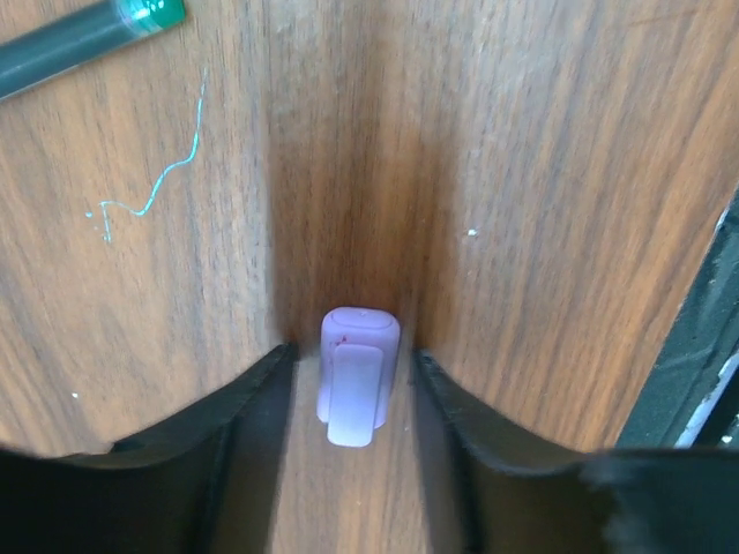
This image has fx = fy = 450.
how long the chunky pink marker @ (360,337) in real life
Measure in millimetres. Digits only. 45
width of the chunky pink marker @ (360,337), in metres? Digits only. 0.022
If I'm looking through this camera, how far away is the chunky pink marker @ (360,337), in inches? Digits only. 5.2
